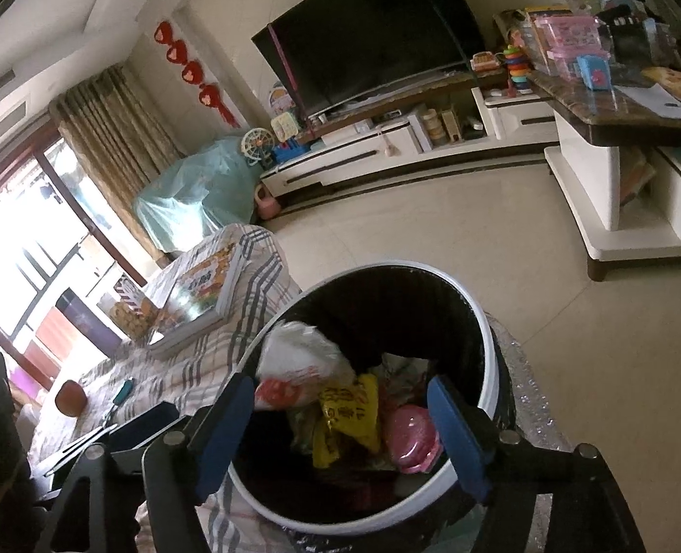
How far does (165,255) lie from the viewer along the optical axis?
7.352 feet

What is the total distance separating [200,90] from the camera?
1.795 meters

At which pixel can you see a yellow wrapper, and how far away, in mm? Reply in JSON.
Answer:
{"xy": [349, 420], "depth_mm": 183}

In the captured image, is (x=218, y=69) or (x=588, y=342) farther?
(x=218, y=69)

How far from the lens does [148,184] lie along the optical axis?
2.099m

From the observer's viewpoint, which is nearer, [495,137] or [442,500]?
[442,500]

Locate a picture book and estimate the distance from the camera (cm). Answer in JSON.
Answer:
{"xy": [200, 296], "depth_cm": 39.1}

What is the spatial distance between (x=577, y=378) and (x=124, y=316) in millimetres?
950

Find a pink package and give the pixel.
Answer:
(410, 434)

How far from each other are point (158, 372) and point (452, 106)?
161.9cm

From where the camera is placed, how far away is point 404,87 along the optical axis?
134.2 centimetres

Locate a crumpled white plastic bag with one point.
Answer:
[303, 354]

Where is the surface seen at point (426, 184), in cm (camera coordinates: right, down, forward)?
(42.8, -46.4, 140.4)

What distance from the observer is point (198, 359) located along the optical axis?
1.007ft

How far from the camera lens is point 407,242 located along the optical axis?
3.814 feet

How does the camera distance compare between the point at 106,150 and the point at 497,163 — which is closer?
the point at 497,163

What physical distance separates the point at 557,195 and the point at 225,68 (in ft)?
7.427

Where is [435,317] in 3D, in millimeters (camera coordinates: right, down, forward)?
(72, 30, 217)

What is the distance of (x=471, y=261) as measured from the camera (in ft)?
2.986

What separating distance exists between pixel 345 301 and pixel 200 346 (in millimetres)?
205

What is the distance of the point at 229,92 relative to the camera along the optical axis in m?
1.835
